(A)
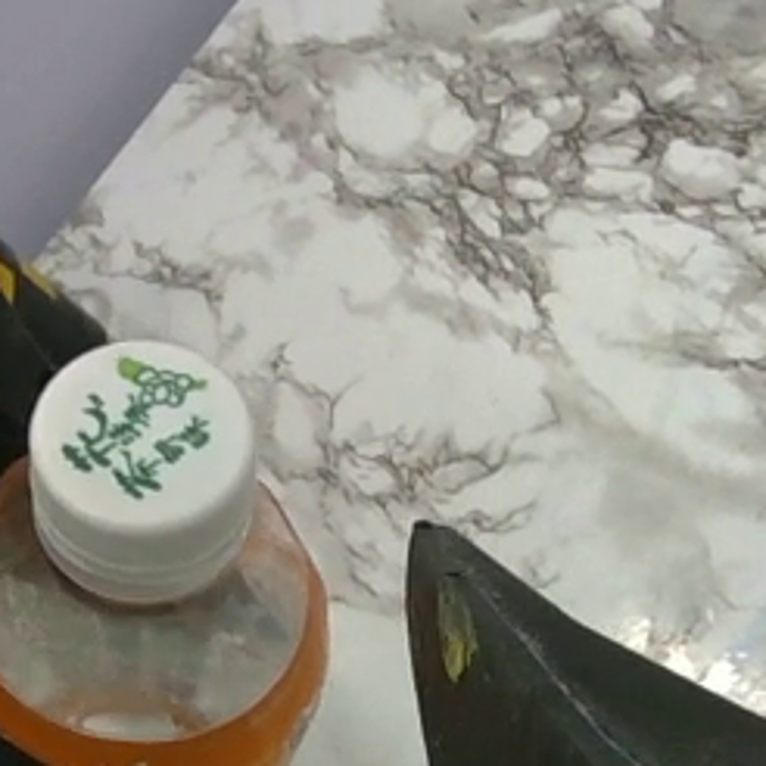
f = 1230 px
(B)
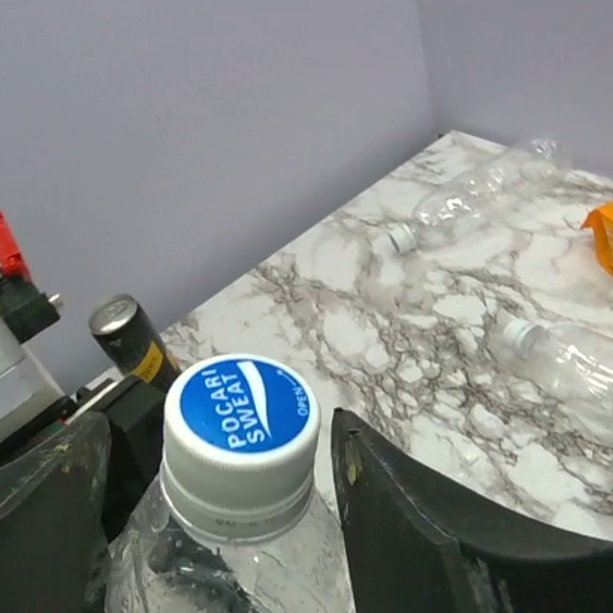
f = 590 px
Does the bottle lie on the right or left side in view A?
Left.
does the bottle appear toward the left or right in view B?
Right.
